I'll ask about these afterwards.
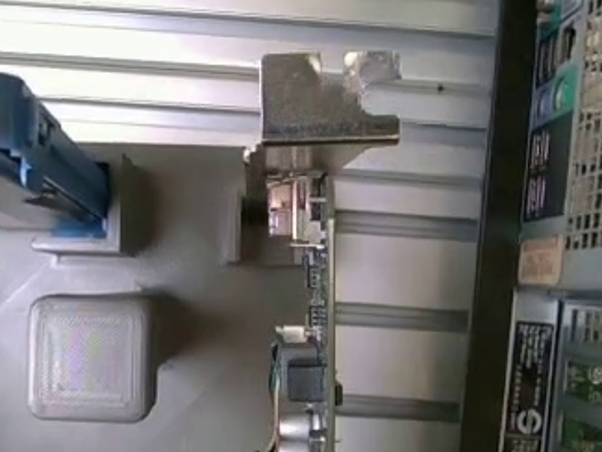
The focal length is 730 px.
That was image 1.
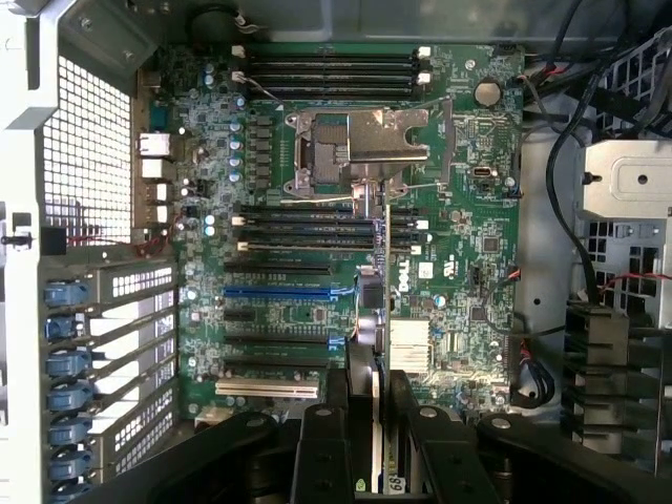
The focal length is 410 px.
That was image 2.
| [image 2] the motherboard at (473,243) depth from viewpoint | 33.8 centimetres |
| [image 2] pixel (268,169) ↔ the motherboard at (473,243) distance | 17.8 centimetres |
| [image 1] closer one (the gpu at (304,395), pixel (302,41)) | The gpu at (304,395) |
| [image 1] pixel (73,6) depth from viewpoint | 31.8 centimetres |
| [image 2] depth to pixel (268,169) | 33.8 centimetres |
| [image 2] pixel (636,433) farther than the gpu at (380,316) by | 11.9 centimetres |
